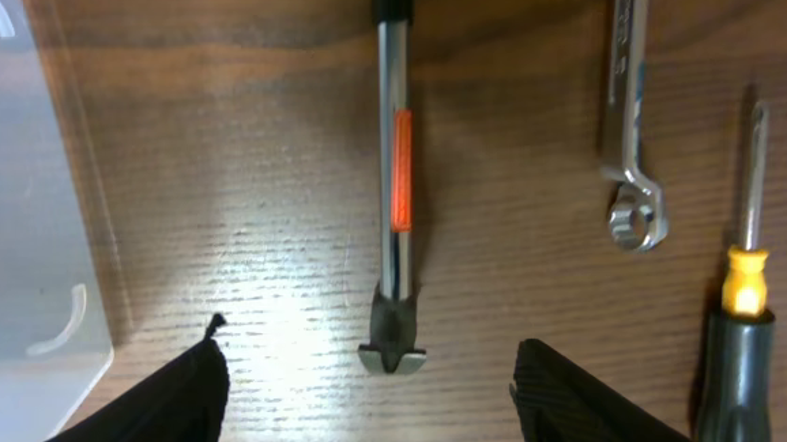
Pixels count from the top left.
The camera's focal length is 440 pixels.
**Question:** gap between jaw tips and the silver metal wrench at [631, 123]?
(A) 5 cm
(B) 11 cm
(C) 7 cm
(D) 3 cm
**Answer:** (B) 11 cm

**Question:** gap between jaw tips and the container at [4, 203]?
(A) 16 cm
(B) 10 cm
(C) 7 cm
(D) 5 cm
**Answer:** (A) 16 cm

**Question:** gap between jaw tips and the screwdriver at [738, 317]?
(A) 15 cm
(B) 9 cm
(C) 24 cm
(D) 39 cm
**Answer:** (A) 15 cm

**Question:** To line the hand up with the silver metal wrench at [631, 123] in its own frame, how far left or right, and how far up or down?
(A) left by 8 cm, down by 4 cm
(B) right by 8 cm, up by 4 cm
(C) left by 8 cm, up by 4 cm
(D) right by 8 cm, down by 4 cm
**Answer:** (B) right by 8 cm, up by 4 cm

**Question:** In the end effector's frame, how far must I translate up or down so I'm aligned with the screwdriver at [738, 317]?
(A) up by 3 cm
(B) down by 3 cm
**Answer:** (B) down by 3 cm

